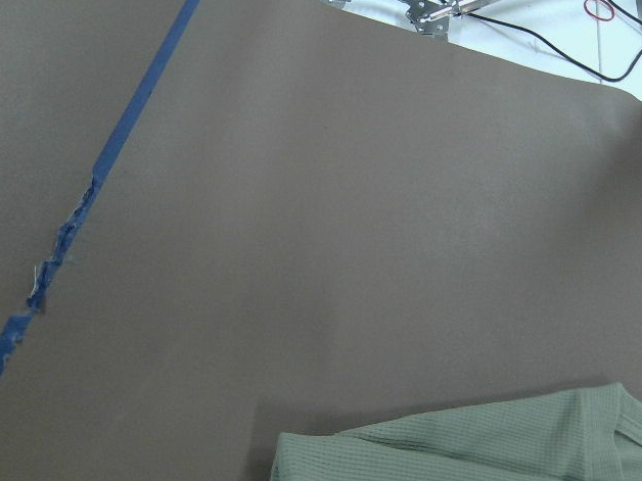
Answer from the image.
**Give me the range from the camera to point (97, 318). [cm] Just the number.**
24.6

**How far back from the lens is point (419, 332), in cm? Just the number.**
27.1

**What's the depth to point (308, 387), in cm? Just the number.**
24.8

**is point (631, 433) nearer to camera compared to point (382, 103)
Reply YES or NO.**
YES

**Camera distance of point (482, 459), in cm? Just the number.**
24.8

**From this vantage point, how far off is point (45, 458), in cm? Just the number.**
21.6

